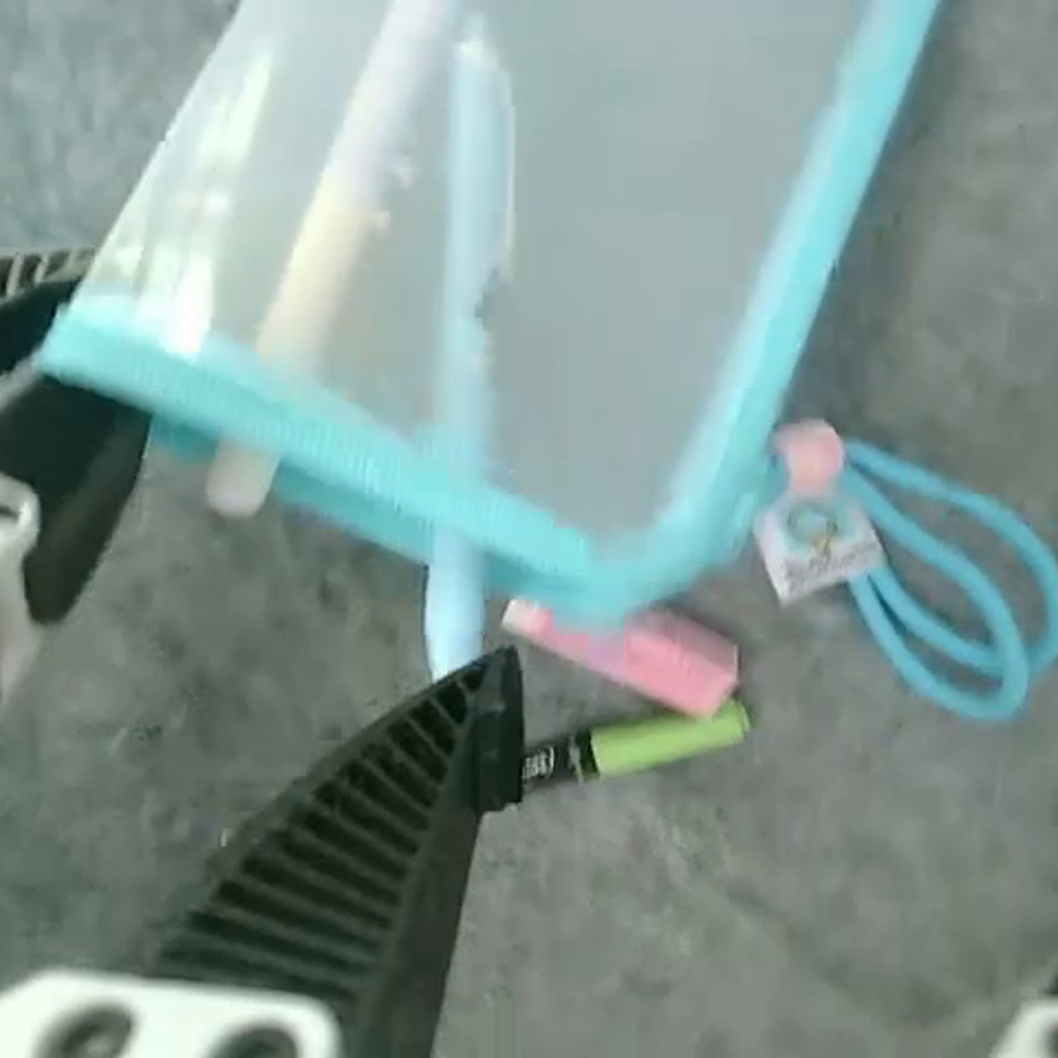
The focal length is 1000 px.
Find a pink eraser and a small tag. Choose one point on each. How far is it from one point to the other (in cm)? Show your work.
Pink eraser: pixel (622, 649), depth ≈ 25.2 cm
Small tag: pixel (807, 538), depth ≈ 25.5 cm
Offset in the image plane ≈ 5.5 cm
Depth offset = 25.5 − 25.2 = 0.3 cm
Total distance = √(offset in the image plane² + depth offset²) = √(5.5² + 0.3²) = 5.5 cm
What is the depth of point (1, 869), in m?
0.271
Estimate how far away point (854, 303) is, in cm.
25.3
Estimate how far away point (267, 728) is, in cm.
26.7
